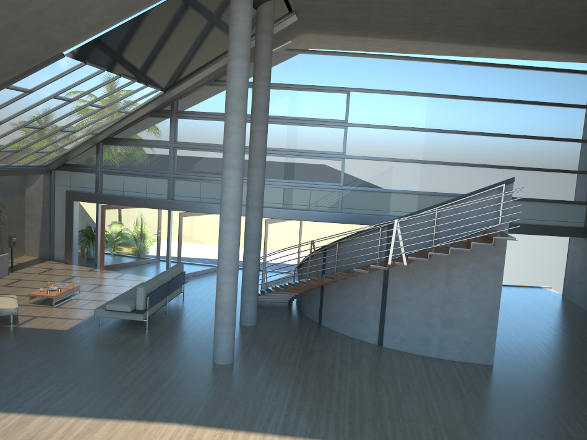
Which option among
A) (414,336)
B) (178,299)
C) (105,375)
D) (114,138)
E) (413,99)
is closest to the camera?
(105,375)

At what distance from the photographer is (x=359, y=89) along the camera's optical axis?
15238mm

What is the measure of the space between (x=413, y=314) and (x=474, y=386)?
6.14ft

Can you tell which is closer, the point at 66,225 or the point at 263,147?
the point at 263,147

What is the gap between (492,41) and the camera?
47.5 ft

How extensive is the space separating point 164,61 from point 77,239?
7.55 metres

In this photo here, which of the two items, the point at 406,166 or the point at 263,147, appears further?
the point at 406,166

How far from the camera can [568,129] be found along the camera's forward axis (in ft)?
51.6

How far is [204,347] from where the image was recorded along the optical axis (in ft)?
34.6

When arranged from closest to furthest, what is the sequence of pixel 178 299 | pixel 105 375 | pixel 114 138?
pixel 105 375
pixel 178 299
pixel 114 138

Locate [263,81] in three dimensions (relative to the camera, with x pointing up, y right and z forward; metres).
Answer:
(2.90, -0.62, 11.48)

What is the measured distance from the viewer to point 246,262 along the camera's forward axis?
11.9 meters

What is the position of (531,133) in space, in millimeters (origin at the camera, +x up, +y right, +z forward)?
(2471, 6821, 15668)

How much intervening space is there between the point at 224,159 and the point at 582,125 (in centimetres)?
1156

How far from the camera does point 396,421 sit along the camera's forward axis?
8.00 meters

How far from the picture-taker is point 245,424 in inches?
301

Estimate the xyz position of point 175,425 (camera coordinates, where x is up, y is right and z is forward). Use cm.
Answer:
(-281, -161, 749)

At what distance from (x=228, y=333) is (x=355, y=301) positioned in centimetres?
311

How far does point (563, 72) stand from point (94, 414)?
1475 cm

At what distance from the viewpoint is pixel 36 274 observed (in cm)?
1547

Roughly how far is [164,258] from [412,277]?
10556 millimetres

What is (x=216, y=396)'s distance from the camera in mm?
8469
